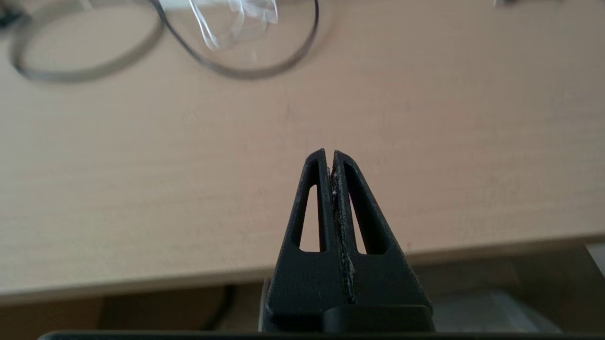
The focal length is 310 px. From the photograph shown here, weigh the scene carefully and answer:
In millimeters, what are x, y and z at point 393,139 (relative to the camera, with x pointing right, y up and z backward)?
(95, 38, -330)

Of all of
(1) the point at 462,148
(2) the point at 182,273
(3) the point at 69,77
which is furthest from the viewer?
(3) the point at 69,77

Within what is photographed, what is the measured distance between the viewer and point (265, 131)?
343 mm

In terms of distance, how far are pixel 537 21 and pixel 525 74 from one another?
115mm

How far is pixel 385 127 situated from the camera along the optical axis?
339 millimetres

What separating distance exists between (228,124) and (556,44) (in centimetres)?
43.2

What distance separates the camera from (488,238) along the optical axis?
0.27 meters

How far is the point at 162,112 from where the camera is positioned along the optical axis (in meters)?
0.37

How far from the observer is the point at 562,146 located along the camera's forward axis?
0.32 metres

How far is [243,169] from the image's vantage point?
12.46 inches

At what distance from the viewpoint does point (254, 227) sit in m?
0.28

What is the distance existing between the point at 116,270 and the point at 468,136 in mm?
371

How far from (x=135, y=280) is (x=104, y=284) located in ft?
0.10

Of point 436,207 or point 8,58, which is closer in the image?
point 436,207

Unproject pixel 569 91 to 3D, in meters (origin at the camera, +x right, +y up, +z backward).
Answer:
(0.307, 0.097, -0.354)

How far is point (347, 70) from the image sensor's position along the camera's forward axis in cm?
38.8

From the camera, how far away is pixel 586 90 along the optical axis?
35.4cm

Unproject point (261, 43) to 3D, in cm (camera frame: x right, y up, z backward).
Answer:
(-6.1, 18.2, -42.4)

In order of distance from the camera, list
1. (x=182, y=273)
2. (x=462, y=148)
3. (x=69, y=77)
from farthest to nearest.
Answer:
1. (x=69, y=77)
2. (x=462, y=148)
3. (x=182, y=273)

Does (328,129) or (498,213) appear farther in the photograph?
(328,129)

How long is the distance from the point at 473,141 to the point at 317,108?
0.17 metres

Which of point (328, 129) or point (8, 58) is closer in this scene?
point (328, 129)

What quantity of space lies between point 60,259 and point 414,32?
1.603 feet
